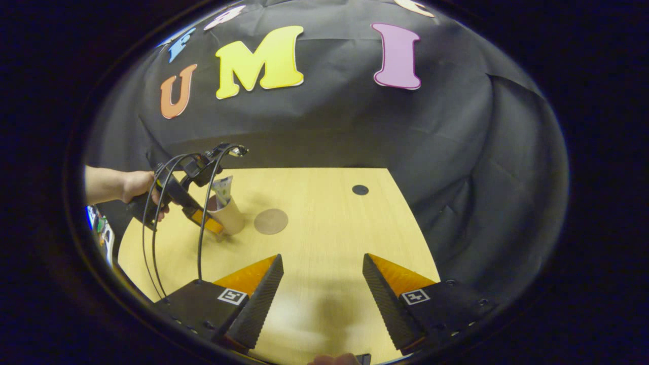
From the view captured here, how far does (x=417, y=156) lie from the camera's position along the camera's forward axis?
0.551 metres

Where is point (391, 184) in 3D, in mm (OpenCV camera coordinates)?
(230, -8, 538)

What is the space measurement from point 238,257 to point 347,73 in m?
0.639

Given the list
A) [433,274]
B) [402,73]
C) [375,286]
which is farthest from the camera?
[402,73]

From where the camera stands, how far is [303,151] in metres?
0.574

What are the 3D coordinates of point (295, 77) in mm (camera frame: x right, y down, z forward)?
(-94, -387, 393)

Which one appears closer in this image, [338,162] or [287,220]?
[287,220]

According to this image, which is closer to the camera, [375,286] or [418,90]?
[375,286]

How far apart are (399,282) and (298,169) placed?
57.5 cm

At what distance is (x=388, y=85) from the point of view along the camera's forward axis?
1.268 ft

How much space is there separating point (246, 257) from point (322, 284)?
0.180 m

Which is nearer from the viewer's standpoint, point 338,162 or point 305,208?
point 305,208

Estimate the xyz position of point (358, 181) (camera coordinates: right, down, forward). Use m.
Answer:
(0.114, -0.022, 0.557)

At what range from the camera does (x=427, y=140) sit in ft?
1.646

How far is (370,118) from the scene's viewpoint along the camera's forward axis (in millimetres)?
475

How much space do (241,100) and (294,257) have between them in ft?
1.892

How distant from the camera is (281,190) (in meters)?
0.514

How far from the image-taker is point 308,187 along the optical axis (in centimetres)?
53.0

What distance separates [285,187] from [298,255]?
273 mm

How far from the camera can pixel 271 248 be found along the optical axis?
332 mm

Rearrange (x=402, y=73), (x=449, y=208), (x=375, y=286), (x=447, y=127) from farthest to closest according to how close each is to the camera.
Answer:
(x=449, y=208)
(x=447, y=127)
(x=402, y=73)
(x=375, y=286)

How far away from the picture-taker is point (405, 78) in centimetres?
35.6

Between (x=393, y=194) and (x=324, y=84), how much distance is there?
452 millimetres
